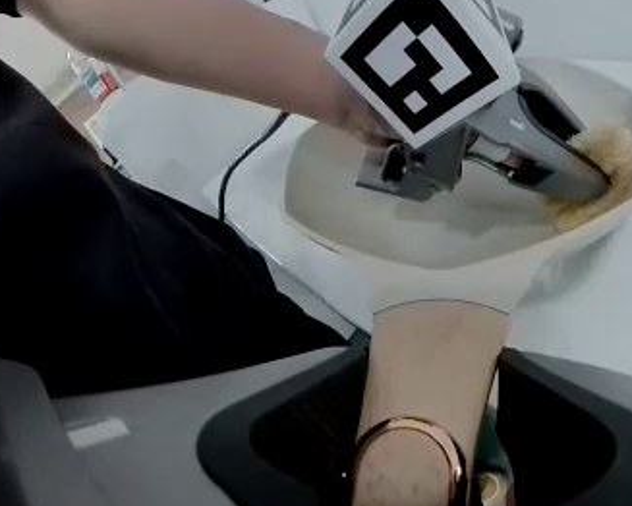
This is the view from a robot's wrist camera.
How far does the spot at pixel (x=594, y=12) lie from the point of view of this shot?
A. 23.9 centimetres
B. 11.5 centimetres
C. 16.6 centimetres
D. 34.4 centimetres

C. 16.6 centimetres

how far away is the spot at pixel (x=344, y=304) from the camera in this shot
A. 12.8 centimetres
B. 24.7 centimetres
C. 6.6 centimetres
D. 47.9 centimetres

B. 24.7 centimetres

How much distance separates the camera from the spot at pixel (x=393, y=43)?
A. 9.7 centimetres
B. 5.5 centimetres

A. 9.7 centimetres

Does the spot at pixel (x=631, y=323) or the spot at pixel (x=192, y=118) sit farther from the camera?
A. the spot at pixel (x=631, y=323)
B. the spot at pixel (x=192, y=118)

B. the spot at pixel (x=192, y=118)

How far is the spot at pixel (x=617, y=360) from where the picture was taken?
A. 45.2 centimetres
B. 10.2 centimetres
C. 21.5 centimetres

B. 10.2 centimetres

